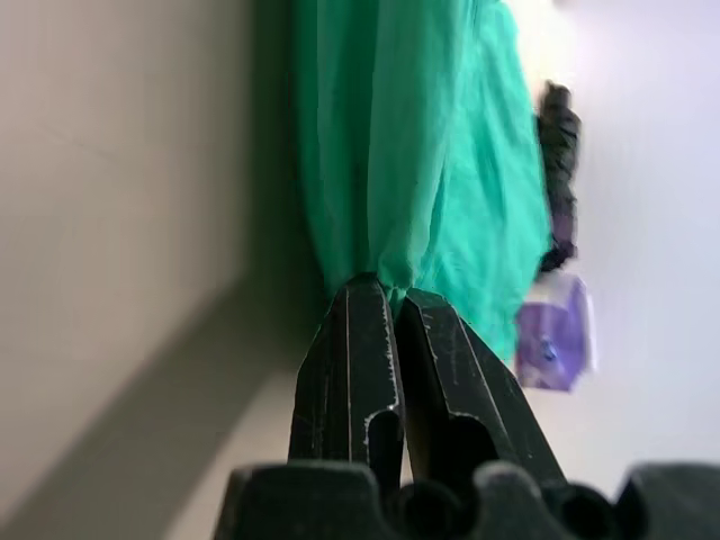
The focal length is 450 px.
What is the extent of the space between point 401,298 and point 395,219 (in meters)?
0.015

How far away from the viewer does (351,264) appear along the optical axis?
92 mm

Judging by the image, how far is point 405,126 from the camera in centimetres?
8.2

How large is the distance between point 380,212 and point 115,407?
58mm

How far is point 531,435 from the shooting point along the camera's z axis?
59mm

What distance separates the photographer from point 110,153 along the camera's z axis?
0.240 ft

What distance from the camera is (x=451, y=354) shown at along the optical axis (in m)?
0.067

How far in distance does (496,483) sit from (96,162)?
0.075 meters

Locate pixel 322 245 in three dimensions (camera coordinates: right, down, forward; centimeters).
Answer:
(-0.7, -0.5, 9.5)

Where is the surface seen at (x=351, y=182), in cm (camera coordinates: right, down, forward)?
(-0.1, -1.8, 9.0)

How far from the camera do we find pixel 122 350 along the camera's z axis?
0.248 feet

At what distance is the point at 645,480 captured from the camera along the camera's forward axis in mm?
47

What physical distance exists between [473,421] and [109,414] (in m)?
0.059

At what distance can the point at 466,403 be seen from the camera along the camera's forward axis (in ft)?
0.198

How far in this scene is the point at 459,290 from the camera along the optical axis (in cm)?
14.5

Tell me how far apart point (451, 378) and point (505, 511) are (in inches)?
0.72

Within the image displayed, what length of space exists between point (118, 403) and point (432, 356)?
0.054m

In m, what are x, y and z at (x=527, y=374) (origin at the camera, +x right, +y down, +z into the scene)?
(0.185, 0.112, 0.476)
